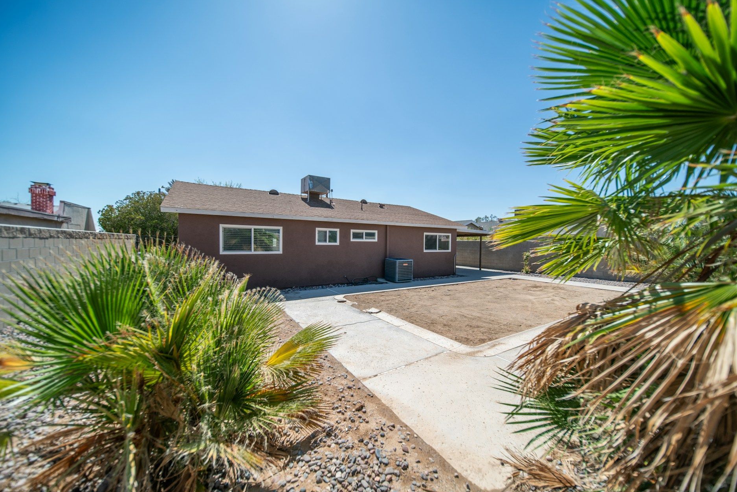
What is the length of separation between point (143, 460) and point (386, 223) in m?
11.0

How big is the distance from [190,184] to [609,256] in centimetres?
1309

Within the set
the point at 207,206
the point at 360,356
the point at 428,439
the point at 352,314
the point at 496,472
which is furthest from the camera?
the point at 207,206

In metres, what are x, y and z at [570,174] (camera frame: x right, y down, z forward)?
(1.70, -0.59, 2.19)

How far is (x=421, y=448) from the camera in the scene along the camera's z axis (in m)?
2.32

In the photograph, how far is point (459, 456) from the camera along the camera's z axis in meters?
2.24

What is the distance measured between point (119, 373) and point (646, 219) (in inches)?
132

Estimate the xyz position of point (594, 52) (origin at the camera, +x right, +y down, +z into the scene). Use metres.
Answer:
(1.36, -1.16, 1.57)

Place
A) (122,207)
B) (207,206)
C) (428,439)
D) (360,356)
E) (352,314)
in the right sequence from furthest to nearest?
1. (122,207)
2. (207,206)
3. (352,314)
4. (360,356)
5. (428,439)

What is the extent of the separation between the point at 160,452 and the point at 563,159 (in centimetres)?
371

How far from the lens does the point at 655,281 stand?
62.1 inches

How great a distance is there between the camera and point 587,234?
202cm

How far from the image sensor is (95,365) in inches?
53.9

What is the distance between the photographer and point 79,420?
5.26ft

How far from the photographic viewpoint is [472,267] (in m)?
18.6

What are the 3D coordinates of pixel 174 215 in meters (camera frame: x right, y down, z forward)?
(-12.88, -2.01, 17.60)

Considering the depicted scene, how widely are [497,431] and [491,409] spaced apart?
34 cm

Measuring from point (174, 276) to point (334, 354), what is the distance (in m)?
2.72

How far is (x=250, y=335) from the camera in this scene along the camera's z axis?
2.14 metres

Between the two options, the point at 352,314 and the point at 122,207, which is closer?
the point at 352,314

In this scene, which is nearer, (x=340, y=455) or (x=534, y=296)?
(x=340, y=455)

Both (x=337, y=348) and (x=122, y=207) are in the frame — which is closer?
(x=337, y=348)

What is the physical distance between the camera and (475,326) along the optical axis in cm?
581
